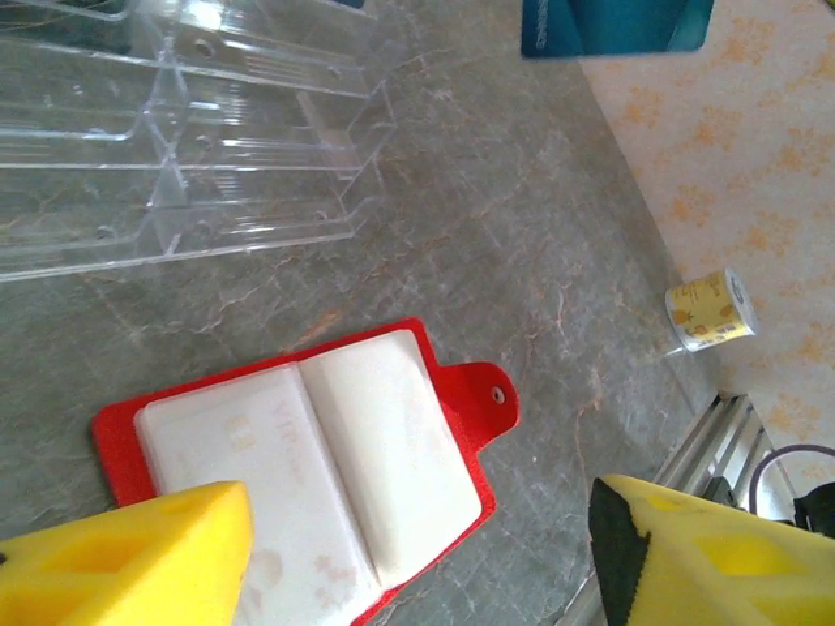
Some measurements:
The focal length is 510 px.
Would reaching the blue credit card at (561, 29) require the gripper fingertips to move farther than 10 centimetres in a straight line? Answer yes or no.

yes

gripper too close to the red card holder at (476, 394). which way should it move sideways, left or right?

left

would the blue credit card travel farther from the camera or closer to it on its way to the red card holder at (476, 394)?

farther

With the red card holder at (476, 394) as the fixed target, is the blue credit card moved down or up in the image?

down

